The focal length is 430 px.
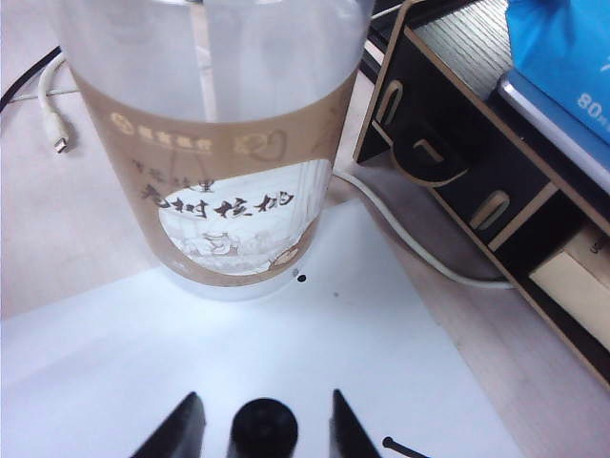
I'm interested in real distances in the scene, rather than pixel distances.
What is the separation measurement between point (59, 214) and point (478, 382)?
263 millimetres

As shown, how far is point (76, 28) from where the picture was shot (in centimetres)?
10.7

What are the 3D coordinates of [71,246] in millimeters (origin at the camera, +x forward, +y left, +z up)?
(253, 138, -11)

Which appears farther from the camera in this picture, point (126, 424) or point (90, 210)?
point (90, 210)

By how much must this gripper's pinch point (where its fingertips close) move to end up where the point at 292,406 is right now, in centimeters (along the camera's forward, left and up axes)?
(12.9, 0.1, -5.5)

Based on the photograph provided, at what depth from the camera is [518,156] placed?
0.632 ft

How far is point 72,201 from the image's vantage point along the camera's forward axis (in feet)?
0.876

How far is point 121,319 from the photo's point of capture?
236mm

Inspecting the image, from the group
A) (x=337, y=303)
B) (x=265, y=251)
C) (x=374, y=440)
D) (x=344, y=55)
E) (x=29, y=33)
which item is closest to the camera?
(x=344, y=55)

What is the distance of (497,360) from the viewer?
0.252 m

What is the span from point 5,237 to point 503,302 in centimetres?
30.0

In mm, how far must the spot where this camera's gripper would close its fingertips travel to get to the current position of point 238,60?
80

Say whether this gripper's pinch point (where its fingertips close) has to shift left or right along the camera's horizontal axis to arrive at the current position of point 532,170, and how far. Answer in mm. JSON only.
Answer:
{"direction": "right", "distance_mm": 106}

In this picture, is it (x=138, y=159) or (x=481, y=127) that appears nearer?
(x=138, y=159)

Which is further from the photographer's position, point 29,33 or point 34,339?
point 29,33

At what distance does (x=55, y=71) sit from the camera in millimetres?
316

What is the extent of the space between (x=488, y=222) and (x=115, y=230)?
212 millimetres

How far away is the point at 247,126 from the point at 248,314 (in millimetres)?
145

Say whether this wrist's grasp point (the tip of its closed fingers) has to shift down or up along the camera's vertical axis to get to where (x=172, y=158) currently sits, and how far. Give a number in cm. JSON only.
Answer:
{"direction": "up", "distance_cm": 5.9}

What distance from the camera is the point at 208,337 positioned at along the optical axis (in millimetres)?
237

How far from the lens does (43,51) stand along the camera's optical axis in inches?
12.74

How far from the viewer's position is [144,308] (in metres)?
0.240

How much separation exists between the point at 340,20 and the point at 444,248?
0.654 ft

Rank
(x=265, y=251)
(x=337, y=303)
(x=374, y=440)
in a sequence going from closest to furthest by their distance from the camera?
1. (x=265, y=251)
2. (x=374, y=440)
3. (x=337, y=303)

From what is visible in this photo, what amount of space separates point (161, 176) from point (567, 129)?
160 mm

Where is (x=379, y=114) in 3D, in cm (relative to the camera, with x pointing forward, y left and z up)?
(25.3, -4.0, 6.6)

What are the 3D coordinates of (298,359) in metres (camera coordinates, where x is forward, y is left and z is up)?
(0.238, 0.006, -0.072)
